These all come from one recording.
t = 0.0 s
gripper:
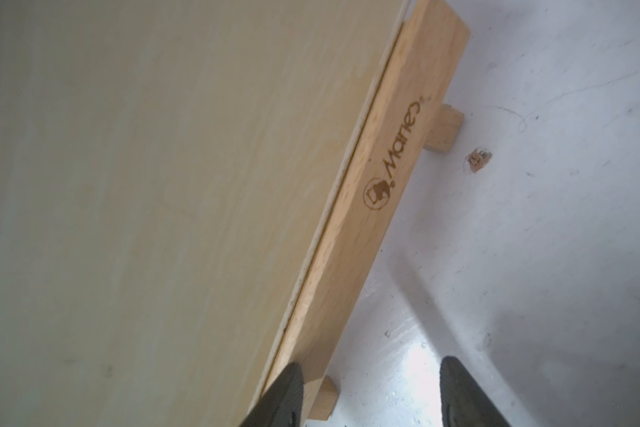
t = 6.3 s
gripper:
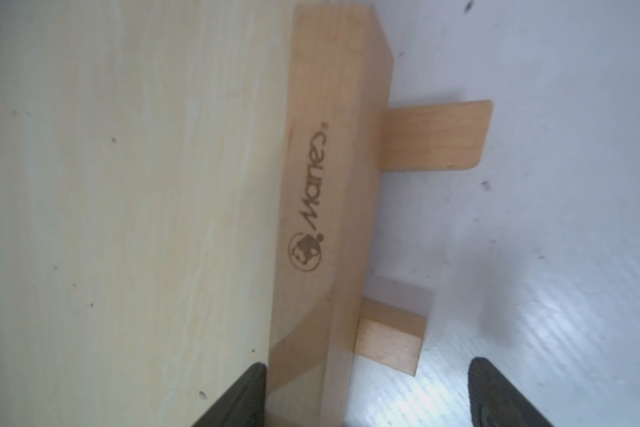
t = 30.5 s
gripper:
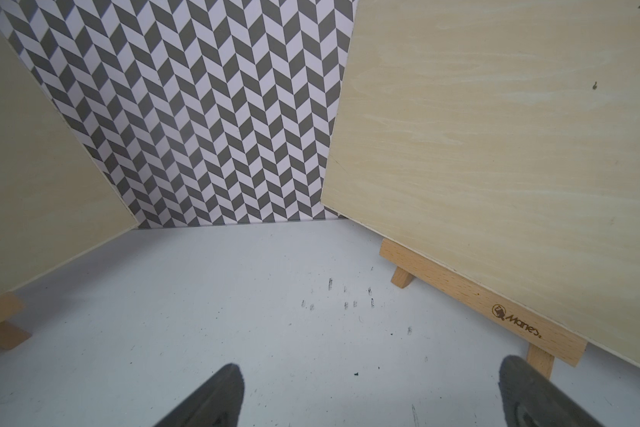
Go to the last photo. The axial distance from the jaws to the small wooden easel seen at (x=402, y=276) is 19.0 cm.
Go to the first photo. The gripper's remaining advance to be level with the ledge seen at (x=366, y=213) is 1.9 cm.
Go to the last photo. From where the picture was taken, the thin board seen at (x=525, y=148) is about 20.7 cm away.
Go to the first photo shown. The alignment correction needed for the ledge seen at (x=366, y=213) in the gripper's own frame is 0.2 cm to the right and 5.2 cm up.
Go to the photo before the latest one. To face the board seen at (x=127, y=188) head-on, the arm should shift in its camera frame up.
